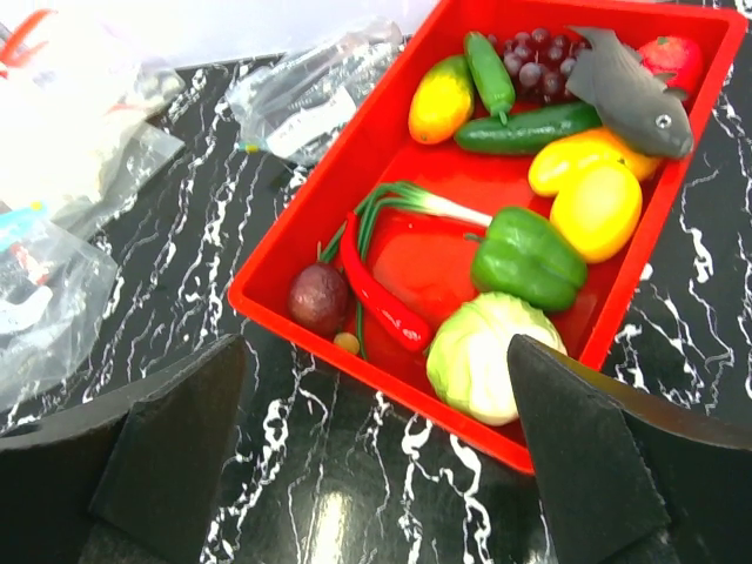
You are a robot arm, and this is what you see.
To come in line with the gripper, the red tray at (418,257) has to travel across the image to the left.
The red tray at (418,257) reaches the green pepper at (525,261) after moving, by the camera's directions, 7.4 centimetres to the right, 0.9 centimetres down and 9.8 centimetres back.
